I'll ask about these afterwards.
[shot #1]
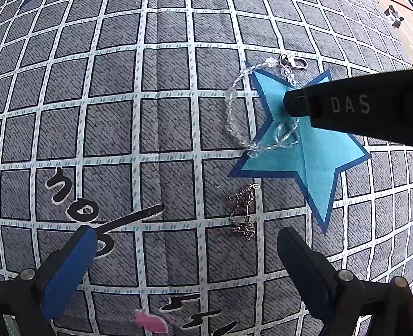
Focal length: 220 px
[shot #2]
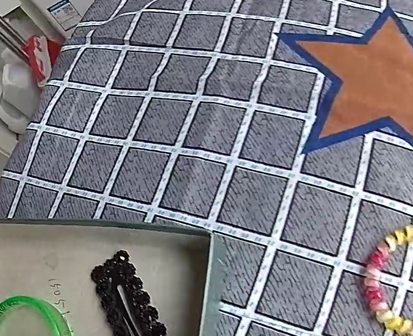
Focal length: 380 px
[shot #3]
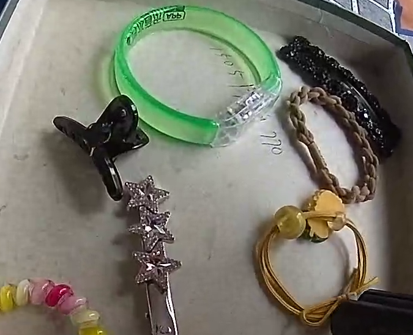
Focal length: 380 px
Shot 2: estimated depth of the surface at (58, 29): 1.031 meters
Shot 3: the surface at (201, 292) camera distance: 0.137 meters
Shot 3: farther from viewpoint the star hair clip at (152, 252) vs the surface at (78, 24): The surface at (78, 24)
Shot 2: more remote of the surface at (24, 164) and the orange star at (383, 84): The surface at (24, 164)
